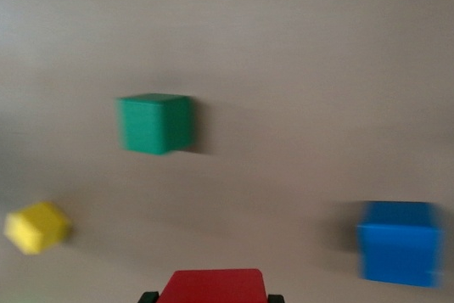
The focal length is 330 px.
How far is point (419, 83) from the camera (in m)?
0.237
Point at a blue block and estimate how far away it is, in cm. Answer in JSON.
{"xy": [400, 233], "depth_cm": 23.2}
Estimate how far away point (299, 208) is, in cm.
31.2
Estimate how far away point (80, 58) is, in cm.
36.2
